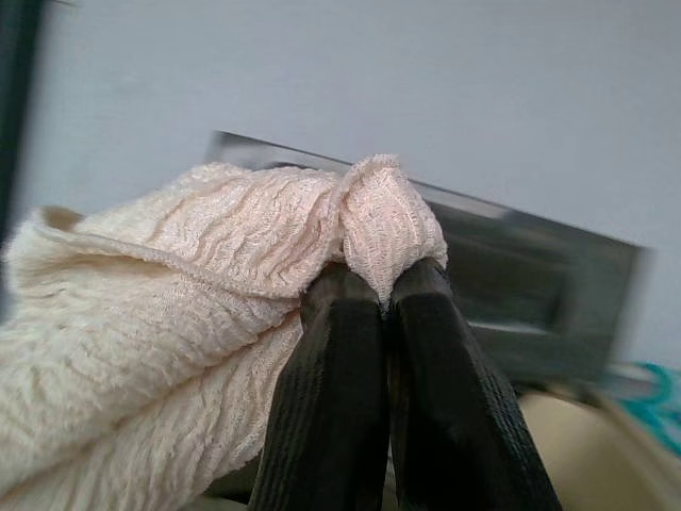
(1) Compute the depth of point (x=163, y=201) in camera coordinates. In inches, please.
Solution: 3.9 inches
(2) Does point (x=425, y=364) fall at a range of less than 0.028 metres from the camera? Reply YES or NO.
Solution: NO
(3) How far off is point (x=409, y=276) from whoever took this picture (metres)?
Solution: 0.081 metres
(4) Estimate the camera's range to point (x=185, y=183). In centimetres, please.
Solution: 10.4 centimetres
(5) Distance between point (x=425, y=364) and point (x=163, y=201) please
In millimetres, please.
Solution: 70 millimetres
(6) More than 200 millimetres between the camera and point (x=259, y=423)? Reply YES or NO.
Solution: NO
